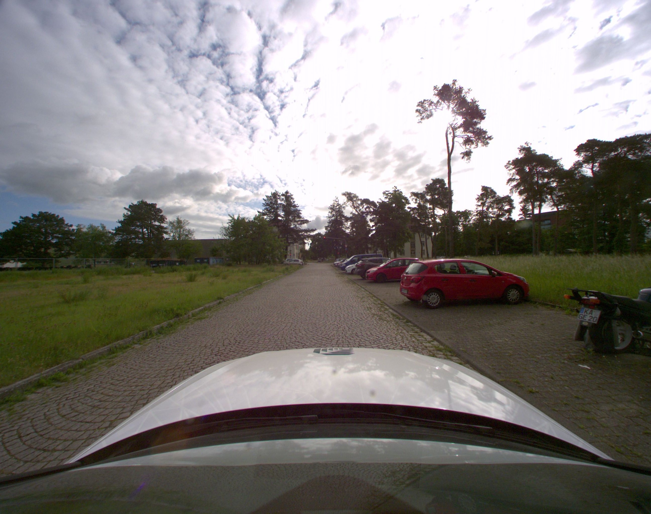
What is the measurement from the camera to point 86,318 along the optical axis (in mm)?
6418

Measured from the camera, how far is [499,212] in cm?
6685

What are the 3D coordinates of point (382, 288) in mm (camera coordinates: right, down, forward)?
(2614, 1644, 12196)

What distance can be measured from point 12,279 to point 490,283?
31.7m

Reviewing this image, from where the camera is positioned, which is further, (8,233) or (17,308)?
(8,233)

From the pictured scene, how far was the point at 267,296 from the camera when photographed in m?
10.1

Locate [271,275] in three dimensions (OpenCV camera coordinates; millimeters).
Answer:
(-5035, 1736, 21090)

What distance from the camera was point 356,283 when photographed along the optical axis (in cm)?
1523

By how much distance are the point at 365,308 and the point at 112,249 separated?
262 feet

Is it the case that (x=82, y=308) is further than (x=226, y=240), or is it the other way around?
(x=226, y=240)

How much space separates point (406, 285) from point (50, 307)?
12228mm

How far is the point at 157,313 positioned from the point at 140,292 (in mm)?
6415

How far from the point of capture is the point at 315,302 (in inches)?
331

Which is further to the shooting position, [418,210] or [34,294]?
[418,210]

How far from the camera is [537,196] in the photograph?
4055cm

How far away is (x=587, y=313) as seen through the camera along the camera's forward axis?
12.1ft

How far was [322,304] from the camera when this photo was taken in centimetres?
796

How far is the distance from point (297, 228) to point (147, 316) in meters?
65.3

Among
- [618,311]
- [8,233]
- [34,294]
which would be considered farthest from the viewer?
[8,233]

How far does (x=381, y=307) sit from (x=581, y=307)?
15.6 ft

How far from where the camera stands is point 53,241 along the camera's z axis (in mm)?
73185

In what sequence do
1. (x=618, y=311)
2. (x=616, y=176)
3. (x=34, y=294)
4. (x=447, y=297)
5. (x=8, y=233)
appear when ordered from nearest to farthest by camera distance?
(x=618, y=311) < (x=447, y=297) < (x=34, y=294) < (x=616, y=176) < (x=8, y=233)

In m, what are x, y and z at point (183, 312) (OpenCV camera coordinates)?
(-4.18, 1.60, 6.96)
